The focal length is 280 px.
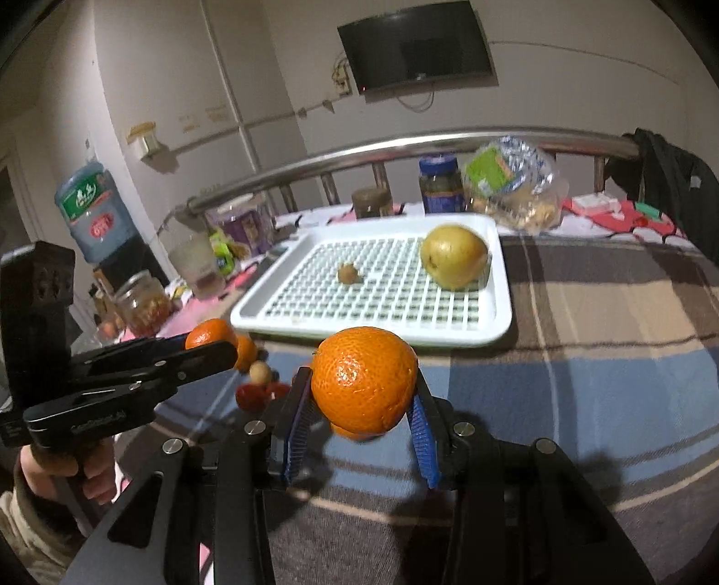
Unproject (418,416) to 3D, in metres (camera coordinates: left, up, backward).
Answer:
(-0.020, -0.042, -0.088)

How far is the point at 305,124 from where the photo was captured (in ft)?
5.245

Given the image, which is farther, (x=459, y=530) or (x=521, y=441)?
(x=521, y=441)

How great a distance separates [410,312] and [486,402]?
12.5cm

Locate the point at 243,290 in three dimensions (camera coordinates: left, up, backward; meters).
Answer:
(0.191, 0.005, -0.436)

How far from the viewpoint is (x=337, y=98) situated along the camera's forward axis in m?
1.428

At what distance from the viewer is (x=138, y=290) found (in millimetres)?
396

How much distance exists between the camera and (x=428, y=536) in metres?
0.125

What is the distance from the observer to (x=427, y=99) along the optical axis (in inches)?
50.19

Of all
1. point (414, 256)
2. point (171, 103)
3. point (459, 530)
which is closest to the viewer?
point (459, 530)

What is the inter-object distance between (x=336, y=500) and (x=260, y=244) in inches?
19.94

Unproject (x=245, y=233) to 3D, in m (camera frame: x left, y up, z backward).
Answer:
(0.230, 0.119, -0.527)

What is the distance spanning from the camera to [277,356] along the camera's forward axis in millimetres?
301

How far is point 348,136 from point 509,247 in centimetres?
154.4

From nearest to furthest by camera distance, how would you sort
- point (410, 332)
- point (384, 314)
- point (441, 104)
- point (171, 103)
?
point (410, 332) → point (384, 314) → point (171, 103) → point (441, 104)

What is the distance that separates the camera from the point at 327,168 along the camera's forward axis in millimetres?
656

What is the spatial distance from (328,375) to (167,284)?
1231 mm

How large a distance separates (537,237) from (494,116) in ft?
4.266

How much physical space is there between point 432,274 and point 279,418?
24.0 cm

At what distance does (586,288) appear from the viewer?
0.252 metres

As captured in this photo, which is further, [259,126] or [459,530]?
[259,126]

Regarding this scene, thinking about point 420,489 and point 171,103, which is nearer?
point 420,489

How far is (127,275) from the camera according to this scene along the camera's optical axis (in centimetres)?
84.7
